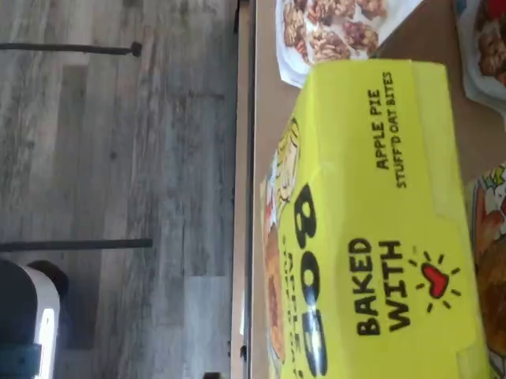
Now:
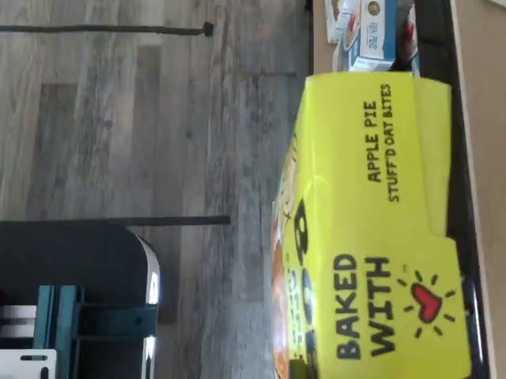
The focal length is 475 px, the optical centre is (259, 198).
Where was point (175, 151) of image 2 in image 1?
[98, 173]
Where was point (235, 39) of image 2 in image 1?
[163, 59]
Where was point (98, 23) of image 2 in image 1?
[24, 41]
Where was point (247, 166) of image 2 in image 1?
[171, 189]
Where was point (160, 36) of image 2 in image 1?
[86, 56]
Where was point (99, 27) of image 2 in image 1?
[24, 45]
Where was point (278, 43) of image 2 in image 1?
[207, 64]
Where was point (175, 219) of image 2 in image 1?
[96, 243]
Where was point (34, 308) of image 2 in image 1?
out of view
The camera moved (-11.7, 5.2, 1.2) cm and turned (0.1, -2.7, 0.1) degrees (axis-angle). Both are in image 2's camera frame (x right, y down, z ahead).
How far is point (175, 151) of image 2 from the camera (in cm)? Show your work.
In image 1: (98, 173)
Lens distortion: small
Without the rotation = (98, 173) rotated by (-0.1, 2.7, -0.1) degrees = (123, 174)
Parallax in x = 123 − 175 = -52 px
Pixels from centre = 123 − 259 = -136 px
Depth = (focal length × move right − pixels from centre × move ahead) ÷ parallax = (475 × (-11.7) − (-136) × 1.2) ÷ (-52) = (-5557.5 − (-163.2)) ÷ (-52) = -5394.3 ÷ (-52) = 103.7 cm
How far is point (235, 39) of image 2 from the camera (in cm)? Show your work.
In image 1: (163, 59)
Lens distortion: small
Without the rotation = (163, 59) rotated by (-0.1, 2.7, -0.1) degrees = (186, 61)
Parallax in x = 186 − 235 = -49 px
Pixels from centre = 186 − 259 = -73 px
Depth = (focal length × move right − pixels from centre × move ahead) ÷ parallax = (475 × (-11.7) − (-73) × 1.2) ÷ (-49) = (-5557.5 − (-87.6)) ÷ (-49) = -5469.9 ÷ (-49) = 111.6 cm
